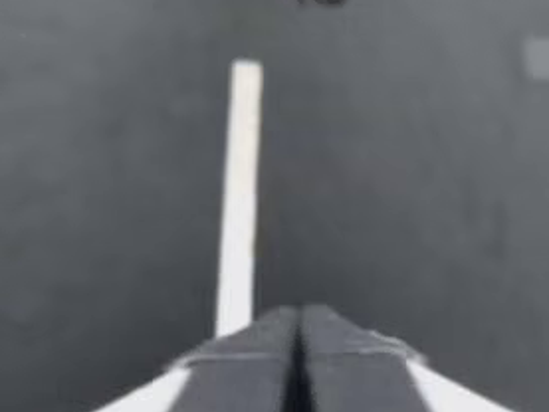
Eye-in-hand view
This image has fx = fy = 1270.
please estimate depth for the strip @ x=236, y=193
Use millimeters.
395
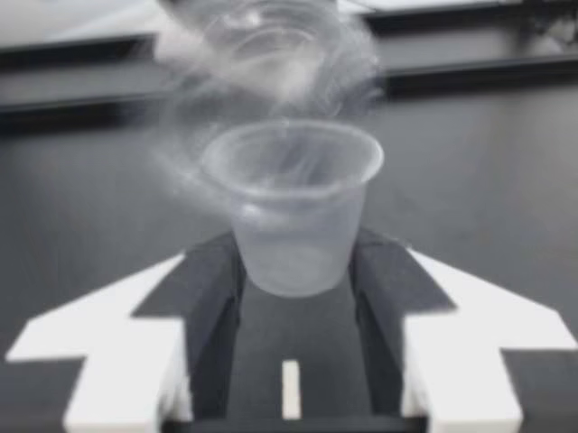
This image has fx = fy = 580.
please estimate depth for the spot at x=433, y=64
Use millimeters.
632
